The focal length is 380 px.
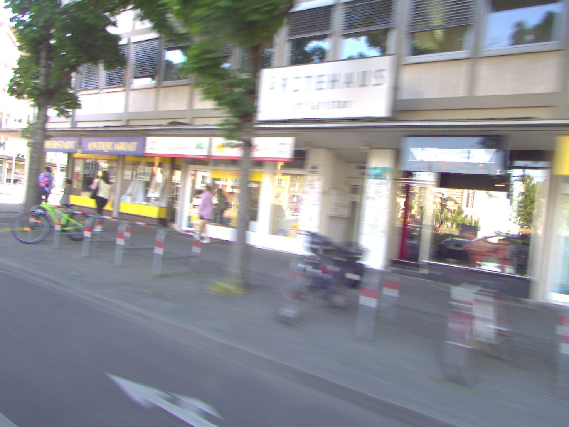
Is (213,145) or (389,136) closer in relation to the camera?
(389,136)

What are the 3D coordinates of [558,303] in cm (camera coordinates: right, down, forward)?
(548, 173, 720)

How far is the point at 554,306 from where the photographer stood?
6.97m

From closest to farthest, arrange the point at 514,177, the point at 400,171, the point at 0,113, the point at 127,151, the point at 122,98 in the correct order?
1. the point at 514,177
2. the point at 400,171
3. the point at 127,151
4. the point at 122,98
5. the point at 0,113

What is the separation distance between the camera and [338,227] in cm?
1231

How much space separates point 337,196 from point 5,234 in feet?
27.6

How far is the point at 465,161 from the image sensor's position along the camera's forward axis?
692 cm

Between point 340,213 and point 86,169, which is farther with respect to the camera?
point 86,169

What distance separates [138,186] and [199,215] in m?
5.50

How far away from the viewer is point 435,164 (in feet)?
23.9

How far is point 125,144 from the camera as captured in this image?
1255cm

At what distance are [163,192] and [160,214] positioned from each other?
4.55ft

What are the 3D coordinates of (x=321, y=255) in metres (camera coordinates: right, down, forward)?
(0.49, 0.54, 4.98)

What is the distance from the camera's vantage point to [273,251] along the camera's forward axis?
10818 mm

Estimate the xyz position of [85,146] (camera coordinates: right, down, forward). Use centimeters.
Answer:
(-690, -223, 1384)

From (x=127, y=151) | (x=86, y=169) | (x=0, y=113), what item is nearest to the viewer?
(x=127, y=151)

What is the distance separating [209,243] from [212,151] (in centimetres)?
252

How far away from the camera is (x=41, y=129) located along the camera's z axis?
10184 mm

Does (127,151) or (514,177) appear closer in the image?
(514,177)

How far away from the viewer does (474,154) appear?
6.78m

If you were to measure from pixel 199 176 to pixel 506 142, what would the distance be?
9.84m

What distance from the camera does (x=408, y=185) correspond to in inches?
406

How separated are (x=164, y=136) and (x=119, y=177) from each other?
4812 millimetres
